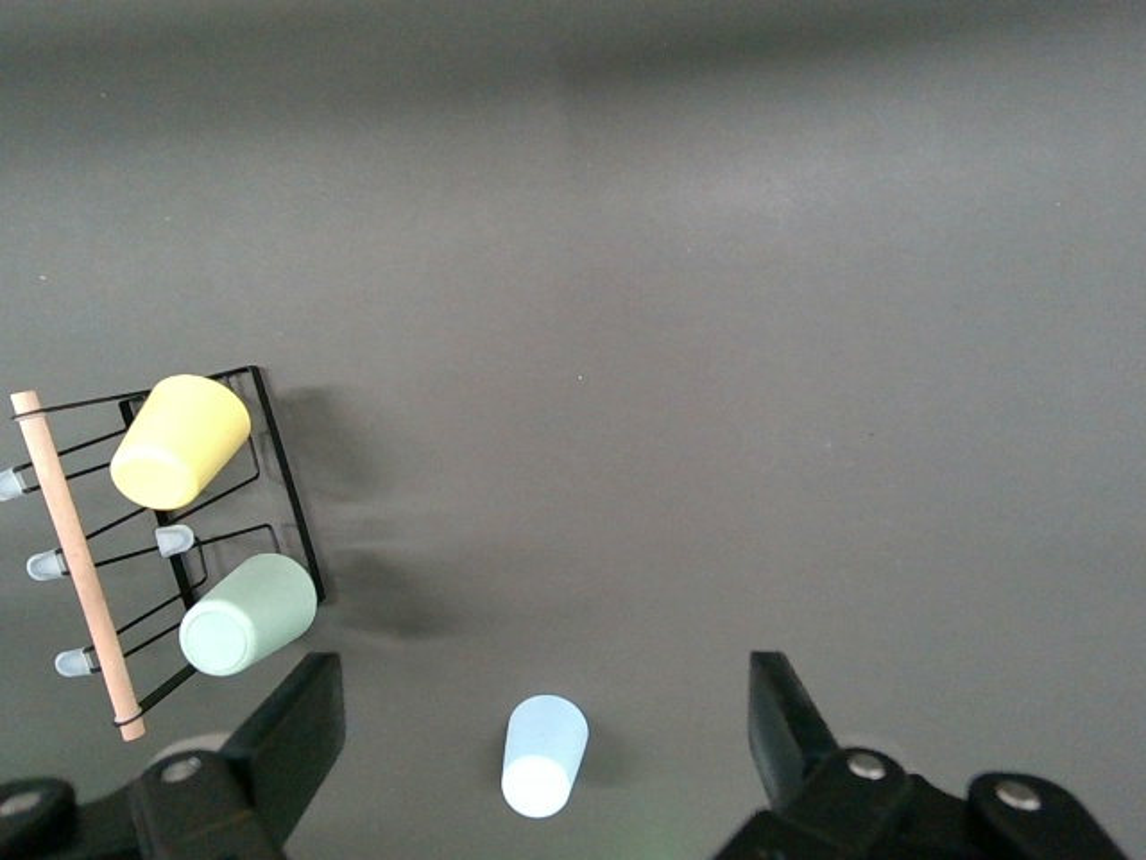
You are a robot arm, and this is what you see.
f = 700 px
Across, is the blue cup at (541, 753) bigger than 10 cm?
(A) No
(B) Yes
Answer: (A) No
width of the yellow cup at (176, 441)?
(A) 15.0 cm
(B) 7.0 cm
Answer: (B) 7.0 cm
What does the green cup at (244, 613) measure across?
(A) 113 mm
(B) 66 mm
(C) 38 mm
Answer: (B) 66 mm
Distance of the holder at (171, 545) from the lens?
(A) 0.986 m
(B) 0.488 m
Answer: (B) 0.488 m
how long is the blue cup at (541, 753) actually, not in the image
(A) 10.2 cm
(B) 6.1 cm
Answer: (A) 10.2 cm
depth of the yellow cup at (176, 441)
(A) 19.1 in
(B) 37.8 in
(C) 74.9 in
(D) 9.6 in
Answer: (A) 19.1 in
